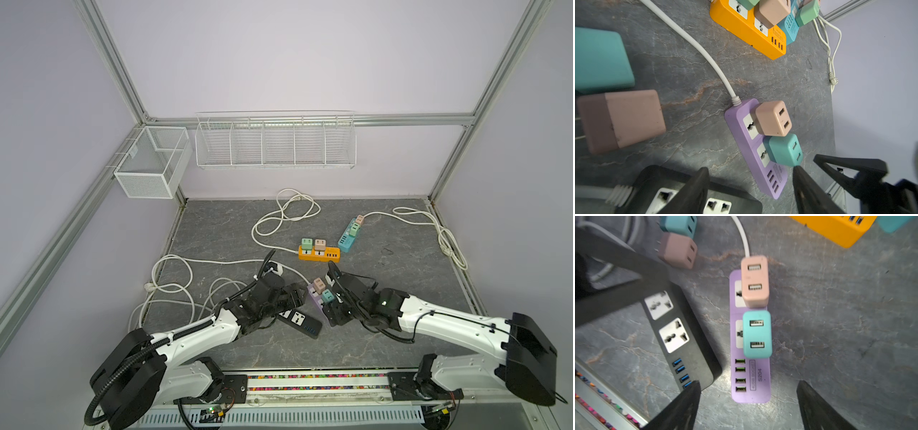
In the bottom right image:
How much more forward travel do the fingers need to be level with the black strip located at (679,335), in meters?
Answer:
0.076
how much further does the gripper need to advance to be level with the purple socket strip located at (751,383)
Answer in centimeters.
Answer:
3.7
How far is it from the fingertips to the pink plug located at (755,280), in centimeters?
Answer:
8.6
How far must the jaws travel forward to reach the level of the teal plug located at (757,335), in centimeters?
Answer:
2.7
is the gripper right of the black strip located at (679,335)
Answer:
Yep
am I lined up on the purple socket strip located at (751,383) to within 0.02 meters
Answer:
Nope
